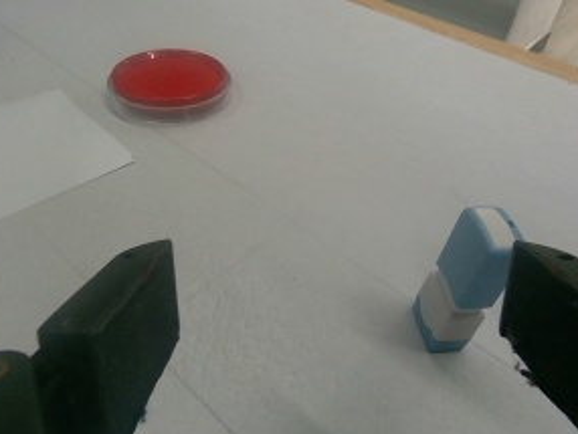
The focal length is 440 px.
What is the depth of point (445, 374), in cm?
17.2
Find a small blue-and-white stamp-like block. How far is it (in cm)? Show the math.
Pixel: (484, 237)
Endpoints: (455, 304), (502, 210)
Size in pixels = √((502 - 455)² + (304 - 210)²) = 105 px
Actual size ≈ 3.6 cm
Depth = focal length · actual size / size in pixels = 440 · 3.6 / 105 = 15.1 cm
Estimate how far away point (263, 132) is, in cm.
28.0
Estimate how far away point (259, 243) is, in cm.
21.2
